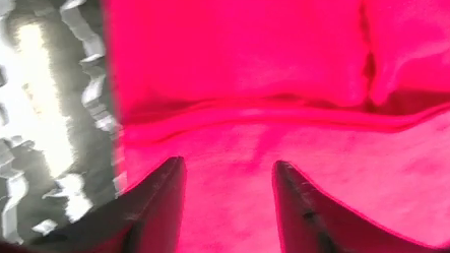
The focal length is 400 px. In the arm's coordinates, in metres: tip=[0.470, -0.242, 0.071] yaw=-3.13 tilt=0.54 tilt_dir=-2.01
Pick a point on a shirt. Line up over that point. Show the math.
Shirt: at (243, 24)
Spot straight below the gripper: (208, 127)
Gap right in the picture ≈ 0.017 m
Gap up in the picture ≈ 0.047 m
Picture right, in the arm's axes = (cos(yaw), sin(yaw)) = (cos(-3.13), sin(-3.13)) = (-1.000, -0.012)
Picture up, in the arm's axes = (-sin(yaw), cos(yaw)) = (0.012, -1.000)
Move = gap right × picture right + gap up × picture up = 0.017 × (-1.000, -0.012) + 0.047 × (0.012, -1.000) = (-0.016, -0.047) m
New position = tip + move = (0.470, -0.242) + (-0.016, -0.047) = (0.454, -0.289) m
Distance to move = √((-0.016)² + (-0.047)²) = 0.050 m
Already lined up (within 0.02 m)? 0.050 ≥ 0.02, so no
